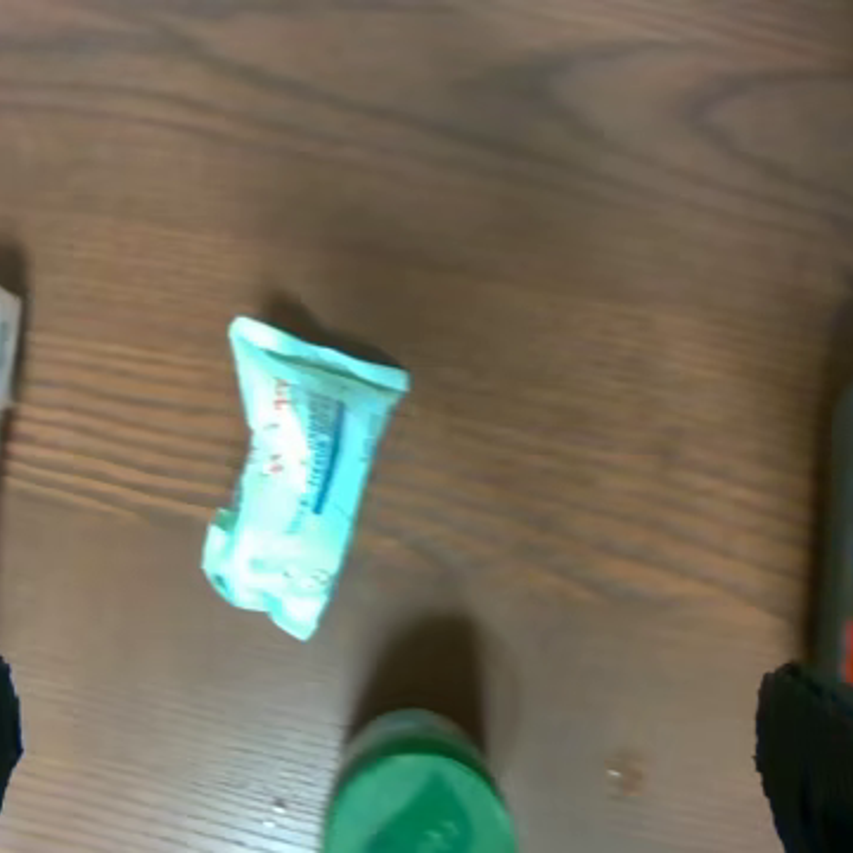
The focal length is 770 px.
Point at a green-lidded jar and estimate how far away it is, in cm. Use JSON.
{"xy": [415, 804], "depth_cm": 25.5}
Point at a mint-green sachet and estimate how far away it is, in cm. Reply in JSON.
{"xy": [321, 394], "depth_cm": 32.4}
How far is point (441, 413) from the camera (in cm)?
36.5
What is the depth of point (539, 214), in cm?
38.3
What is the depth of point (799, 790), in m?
0.084
